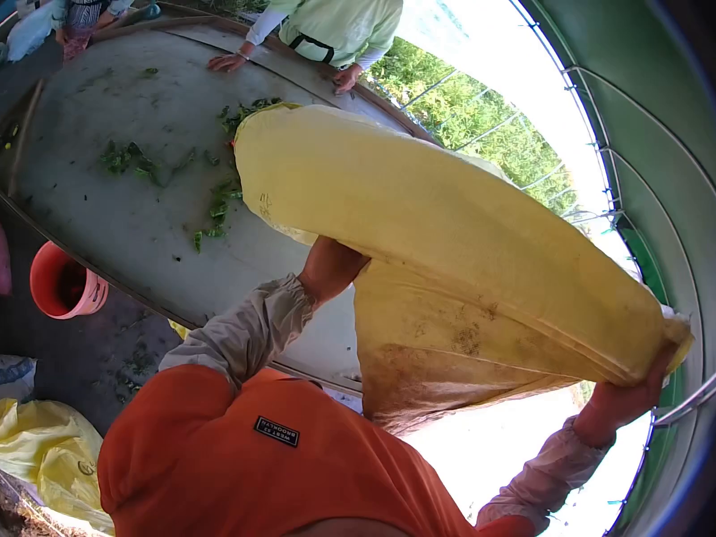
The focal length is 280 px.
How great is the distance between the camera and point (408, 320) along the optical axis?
0.345m

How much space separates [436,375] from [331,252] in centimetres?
24.1

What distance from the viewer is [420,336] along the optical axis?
1.081 ft

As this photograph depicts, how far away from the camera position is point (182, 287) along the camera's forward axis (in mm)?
546

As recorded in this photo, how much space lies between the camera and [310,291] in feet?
1.379

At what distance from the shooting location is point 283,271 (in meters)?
0.681

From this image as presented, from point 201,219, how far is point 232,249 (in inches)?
4.52

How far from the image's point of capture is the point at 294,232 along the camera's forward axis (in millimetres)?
609

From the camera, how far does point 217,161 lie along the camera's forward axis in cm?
65.5

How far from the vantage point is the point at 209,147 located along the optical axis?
648 millimetres

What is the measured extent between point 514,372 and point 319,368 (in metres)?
0.535

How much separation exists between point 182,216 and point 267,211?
262 mm

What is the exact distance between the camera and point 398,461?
0.240 m

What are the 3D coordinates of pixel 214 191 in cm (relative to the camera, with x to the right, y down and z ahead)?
(-37.5, -20.6, 63.9)

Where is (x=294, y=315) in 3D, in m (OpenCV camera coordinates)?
(-0.094, 0.070, 0.399)

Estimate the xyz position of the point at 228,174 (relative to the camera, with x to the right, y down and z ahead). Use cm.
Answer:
(-35.4, -26.3, 67.1)

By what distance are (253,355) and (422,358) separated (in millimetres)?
228

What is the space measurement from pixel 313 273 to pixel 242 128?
1.620 ft
